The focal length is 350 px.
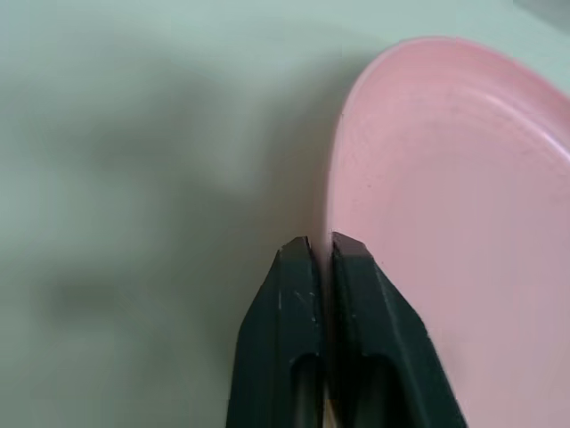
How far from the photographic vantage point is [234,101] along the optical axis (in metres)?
0.15

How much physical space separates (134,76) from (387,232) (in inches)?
4.57

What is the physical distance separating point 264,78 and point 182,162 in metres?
0.06

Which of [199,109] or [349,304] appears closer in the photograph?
[349,304]

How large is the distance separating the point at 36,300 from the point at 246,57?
0.13 meters

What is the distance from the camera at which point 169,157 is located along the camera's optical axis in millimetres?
128

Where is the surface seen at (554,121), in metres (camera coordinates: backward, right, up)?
(-0.194, 0.150, 0.053)

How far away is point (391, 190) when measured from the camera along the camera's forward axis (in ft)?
0.44

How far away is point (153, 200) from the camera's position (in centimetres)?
11.9

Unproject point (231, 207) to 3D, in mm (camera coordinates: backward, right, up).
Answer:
(-126, -19, 3)

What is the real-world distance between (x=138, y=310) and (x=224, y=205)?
0.04 metres

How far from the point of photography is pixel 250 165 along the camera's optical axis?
0.14 m

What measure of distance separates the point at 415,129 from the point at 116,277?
130 mm

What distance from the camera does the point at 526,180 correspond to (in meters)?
0.18

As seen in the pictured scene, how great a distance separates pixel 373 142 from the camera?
0.14m

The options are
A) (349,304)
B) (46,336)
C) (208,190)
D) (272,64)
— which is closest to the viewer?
(349,304)

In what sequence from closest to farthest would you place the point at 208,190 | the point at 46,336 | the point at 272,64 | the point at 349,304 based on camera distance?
the point at 349,304
the point at 46,336
the point at 208,190
the point at 272,64

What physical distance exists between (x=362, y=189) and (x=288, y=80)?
6.7 centimetres

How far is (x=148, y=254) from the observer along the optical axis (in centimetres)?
11.1

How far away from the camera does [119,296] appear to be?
0.337 feet

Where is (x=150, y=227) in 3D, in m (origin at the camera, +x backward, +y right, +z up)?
(-0.115, -0.044, -0.004)

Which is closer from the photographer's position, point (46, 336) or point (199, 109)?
point (46, 336)
